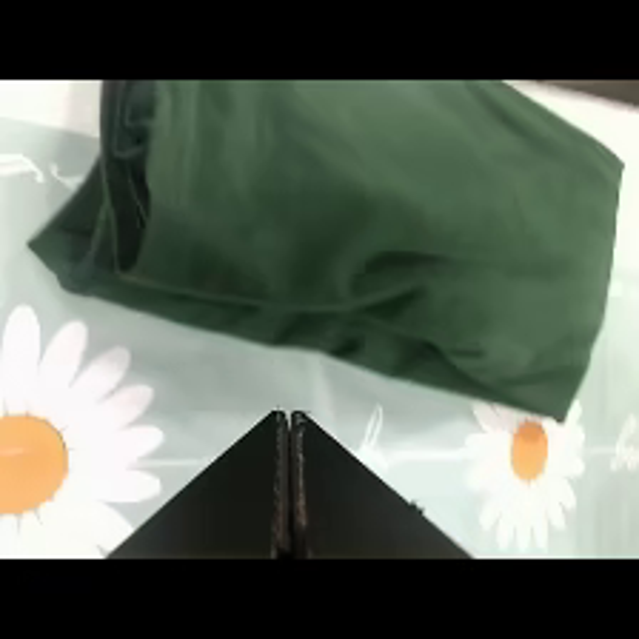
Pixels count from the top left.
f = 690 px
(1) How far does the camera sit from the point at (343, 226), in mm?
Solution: 343
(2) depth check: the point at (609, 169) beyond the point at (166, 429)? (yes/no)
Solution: yes
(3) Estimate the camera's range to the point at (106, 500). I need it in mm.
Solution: 281
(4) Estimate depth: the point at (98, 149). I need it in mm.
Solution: 286
